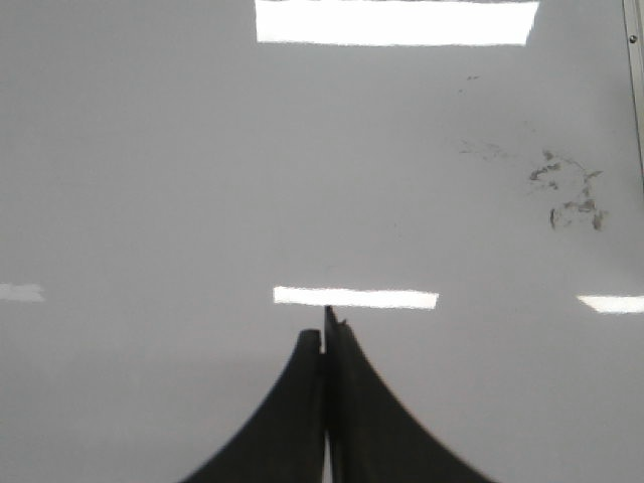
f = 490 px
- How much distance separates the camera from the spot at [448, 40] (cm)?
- 37.1 centimetres
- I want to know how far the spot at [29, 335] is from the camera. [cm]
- 33.9 centimetres
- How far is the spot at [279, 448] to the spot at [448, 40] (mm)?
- 362 millimetres
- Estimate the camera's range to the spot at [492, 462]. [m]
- 0.324 metres
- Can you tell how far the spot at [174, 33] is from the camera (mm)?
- 372 millimetres
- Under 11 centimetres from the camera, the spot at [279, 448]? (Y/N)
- Y
